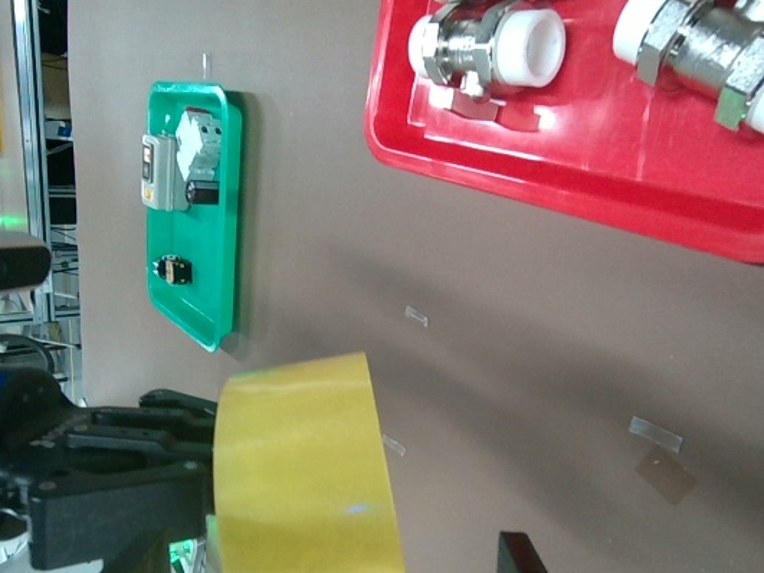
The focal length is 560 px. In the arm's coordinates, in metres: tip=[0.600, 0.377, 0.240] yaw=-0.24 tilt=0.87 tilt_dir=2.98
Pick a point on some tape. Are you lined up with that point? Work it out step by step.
Tape: pixel (310, 497)
Where the gripper would land if lowered straight down: (678, 392)
Gap right in the image ≈ -0.026 m
Gap up in the image ≈ 0.003 m
Image right, in the arm's axes = (cos(yaw), sin(yaw)) = (cos(-0.24), sin(-0.24)) = (0.971, -0.238)
Image up, in the arm's axes = (-sin(yaw), cos(yaw)) = (0.238, 0.971)
Move = gap right * image right + gap up * image up = -0.026 * (0.971, -0.238) + 0.003 * (0.238, 0.971) = (-0.025, 0.009) m
Goal = tip + move = (0.600, 0.377) + (-0.025, 0.009) = (0.575, 0.386) m
Length of the move = sqrt((-0.025)^2 + 0.009^2) = 0.027 m
Lined up (within 0.02 m)? 0.027 >= 0.02, so no
